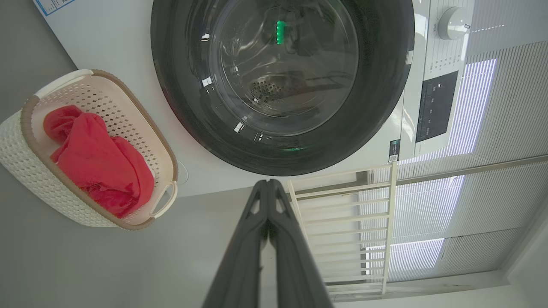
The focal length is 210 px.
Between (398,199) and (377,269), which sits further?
(377,269)

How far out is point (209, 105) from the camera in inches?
18.11

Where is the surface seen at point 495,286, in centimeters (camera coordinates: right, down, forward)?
(274.5, 150.4, 244.0)

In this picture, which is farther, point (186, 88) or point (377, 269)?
point (377, 269)

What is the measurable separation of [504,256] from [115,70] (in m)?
3.908

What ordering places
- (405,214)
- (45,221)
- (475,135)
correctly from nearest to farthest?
(45,221), (475,135), (405,214)

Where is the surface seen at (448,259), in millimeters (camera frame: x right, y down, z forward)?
(2153, 1161, 2523)

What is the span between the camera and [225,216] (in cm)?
108.9

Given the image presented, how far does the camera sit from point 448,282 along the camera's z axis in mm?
2689

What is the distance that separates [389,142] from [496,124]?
1.689 metres

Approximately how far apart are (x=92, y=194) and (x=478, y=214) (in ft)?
9.737

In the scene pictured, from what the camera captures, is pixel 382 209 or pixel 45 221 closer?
pixel 45 221

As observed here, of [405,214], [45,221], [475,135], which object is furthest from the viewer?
[405,214]

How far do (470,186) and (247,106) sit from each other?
231.7 cm

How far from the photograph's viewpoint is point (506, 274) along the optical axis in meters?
2.438

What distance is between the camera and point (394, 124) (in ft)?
1.640

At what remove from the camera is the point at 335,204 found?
2102 millimetres

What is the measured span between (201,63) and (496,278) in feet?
13.001

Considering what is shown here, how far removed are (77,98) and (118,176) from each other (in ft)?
0.604

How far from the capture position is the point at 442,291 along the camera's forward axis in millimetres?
2649

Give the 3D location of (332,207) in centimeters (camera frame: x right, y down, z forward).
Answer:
(58.3, 43.0, 213.0)

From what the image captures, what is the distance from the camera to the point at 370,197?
77.86 inches

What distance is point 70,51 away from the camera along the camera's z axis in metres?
0.430
